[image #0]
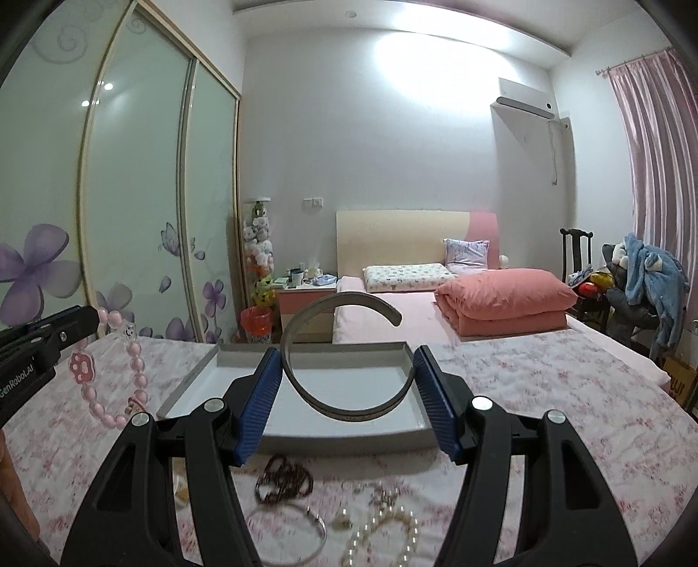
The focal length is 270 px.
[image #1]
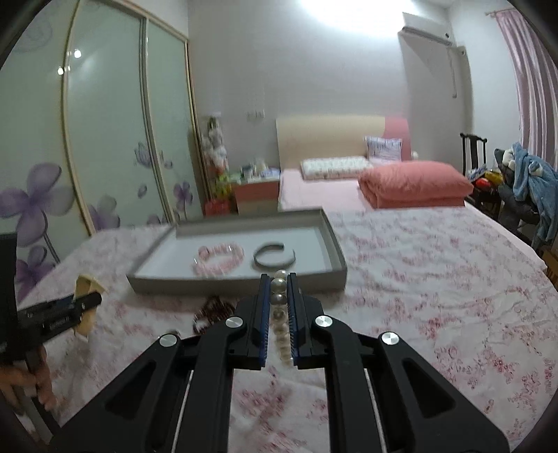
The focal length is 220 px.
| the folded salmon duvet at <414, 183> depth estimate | 1.02 m |
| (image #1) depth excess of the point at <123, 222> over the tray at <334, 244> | 0.78 m |
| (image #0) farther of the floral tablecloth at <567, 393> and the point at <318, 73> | The point at <318, 73> |
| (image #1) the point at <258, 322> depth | 0.08 m |
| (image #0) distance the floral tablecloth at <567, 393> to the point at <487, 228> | 2.24 m |
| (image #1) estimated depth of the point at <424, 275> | 0.25 m |
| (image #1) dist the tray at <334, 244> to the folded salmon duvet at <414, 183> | 1.01 m |
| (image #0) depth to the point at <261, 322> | 1.99 m |
